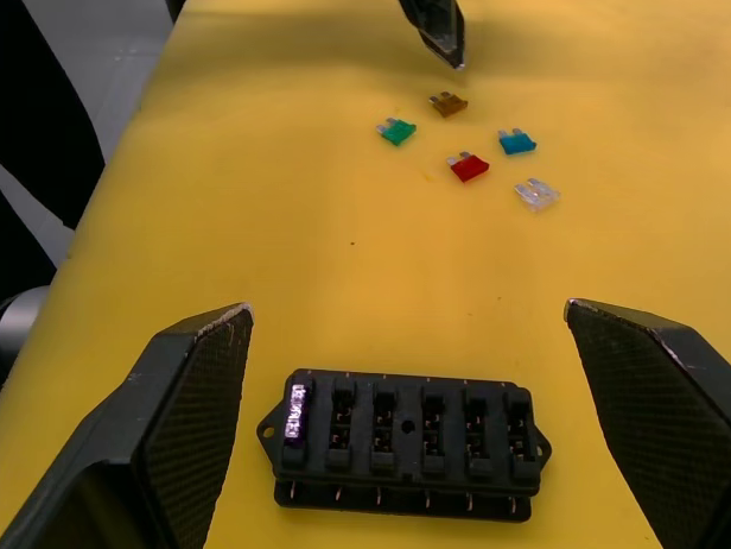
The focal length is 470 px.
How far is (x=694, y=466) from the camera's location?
0.211ft

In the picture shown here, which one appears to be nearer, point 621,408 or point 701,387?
point 701,387

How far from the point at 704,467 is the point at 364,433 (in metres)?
0.109

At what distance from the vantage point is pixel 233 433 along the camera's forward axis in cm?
9.0

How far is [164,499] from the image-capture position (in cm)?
6.0

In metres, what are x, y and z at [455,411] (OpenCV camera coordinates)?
(0.031, 0.048, 0.162)

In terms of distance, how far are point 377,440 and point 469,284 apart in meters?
0.093

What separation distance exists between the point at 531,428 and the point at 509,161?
6.31 inches

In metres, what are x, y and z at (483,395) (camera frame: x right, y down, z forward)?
(0.041, 0.043, 0.163)

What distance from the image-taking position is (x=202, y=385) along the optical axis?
2.86 inches

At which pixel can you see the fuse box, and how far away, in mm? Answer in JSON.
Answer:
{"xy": [405, 452], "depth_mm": 153}

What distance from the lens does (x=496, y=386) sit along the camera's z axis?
169 millimetres

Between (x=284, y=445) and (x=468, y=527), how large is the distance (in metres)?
0.077

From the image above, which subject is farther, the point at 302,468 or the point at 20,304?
the point at 20,304

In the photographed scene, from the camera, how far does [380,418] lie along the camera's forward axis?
163 mm

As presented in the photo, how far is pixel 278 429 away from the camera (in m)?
0.177

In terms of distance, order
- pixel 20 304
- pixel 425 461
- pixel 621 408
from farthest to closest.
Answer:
1. pixel 20 304
2. pixel 425 461
3. pixel 621 408

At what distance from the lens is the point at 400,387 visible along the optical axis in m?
0.167
